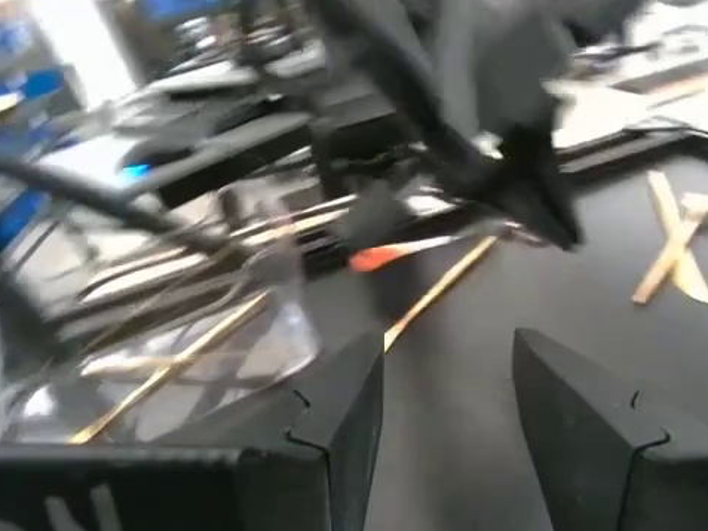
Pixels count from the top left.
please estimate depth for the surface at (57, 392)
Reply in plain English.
About 41.5 cm.
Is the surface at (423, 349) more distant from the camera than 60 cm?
No
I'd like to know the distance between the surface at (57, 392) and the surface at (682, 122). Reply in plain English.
I get 69.6 cm.
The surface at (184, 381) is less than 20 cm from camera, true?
No
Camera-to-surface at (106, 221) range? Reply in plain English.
Estimated at 43.6 cm.
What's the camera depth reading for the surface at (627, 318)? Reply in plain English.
Estimated at 32.5 cm.
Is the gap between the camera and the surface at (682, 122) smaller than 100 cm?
Yes
